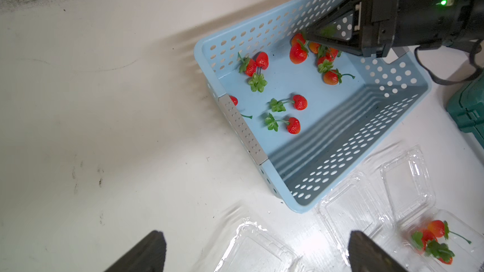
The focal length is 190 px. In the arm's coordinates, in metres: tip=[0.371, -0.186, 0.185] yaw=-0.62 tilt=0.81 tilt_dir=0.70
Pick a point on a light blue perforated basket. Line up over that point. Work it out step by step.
Light blue perforated basket: at (354, 111)
Going straight down, the gripper lands at: (225, 213)
Gap right in the picture: about 0.221 m
Gap up in the picture: about 0.158 m
Picture right, in the arm's axes = (cos(yaw), sin(yaw)) = (cos(-0.62), sin(-0.62)) = (0.814, -0.581)
Picture up, in the arm's axes = (-sin(yaw), cos(yaw)) = (0.581, 0.814)
Move = gap right * picture right + gap up * picture up = 0.221 * (0.814, -0.581) + 0.158 * (0.581, 0.814) = (0.272, 0.000) m
New position = tip + move = (0.371, -0.186) + (0.272, 0.000) = (0.643, -0.186) m
Length of the move = sqrt(0.272^2 + 0.000^2) = 0.272 m
Lined up already (within 0.02 m)? 0.272 >= 0.02, so no
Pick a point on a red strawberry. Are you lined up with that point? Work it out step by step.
Red strawberry: at (300, 101)
Going straight down, the gripper lands at: (225, 213)
Gap right in the picture: about 0.109 m
Gap up in the picture: about 0.157 m
Picture right, in the arm's axes = (cos(yaw), sin(yaw)) = (cos(-0.62), sin(-0.62)) = (0.814, -0.581)
Picture up, in the arm's axes = (-sin(yaw), cos(yaw)) = (0.581, 0.814)
Move = gap right * picture right + gap up * picture up = 0.109 * (0.814, -0.581) + 0.157 * (0.581, 0.814) = (0.180, 0.064) m
New position = tip + move = (0.371, -0.186) + (0.180, 0.064) = (0.551, -0.122) m
Length of the move = sqrt(0.180^2 + 0.064^2) = 0.191 m
Lined up (within 0.02 m)? 0.191 >= 0.02, so no
